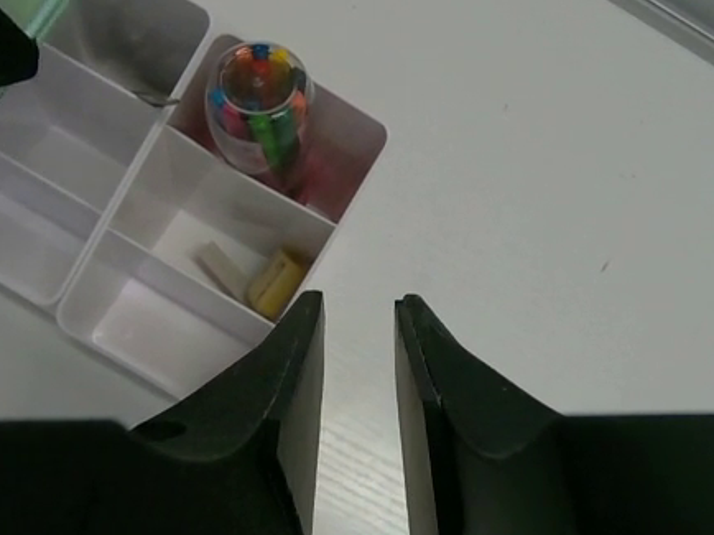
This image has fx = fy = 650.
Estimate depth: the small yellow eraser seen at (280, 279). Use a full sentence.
Along the camera's viewing axis, the small yellow eraser seen at (280, 279) is 35 centimeters out.

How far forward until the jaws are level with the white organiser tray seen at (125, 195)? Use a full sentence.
For the fingertips to be even with the white organiser tray seen at (125, 195), the arm must advance 12 centimeters.

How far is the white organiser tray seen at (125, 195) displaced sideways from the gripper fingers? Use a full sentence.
Centering the tool tip on the white organiser tray seen at (125, 195) calls for a sideways translation of 11 centimeters to the left.

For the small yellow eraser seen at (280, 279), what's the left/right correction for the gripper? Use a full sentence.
Measured left/right from the fingertips, the small yellow eraser seen at (280, 279) sits 4 centimeters to the left.

